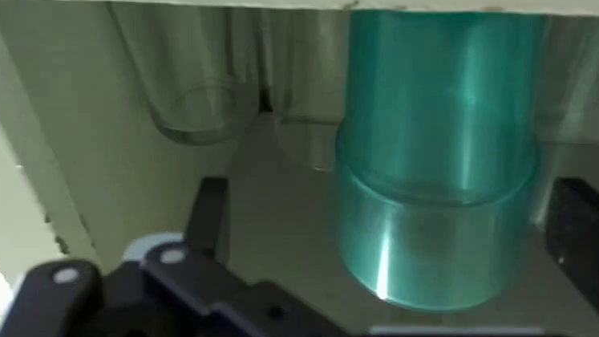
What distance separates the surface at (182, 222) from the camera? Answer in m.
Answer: 0.444
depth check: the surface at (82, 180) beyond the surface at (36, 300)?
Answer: Yes
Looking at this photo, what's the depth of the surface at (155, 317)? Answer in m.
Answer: 0.115
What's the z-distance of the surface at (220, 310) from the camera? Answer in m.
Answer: 0.093
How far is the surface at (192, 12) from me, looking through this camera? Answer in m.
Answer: 0.310
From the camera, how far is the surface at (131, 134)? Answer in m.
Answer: 0.352
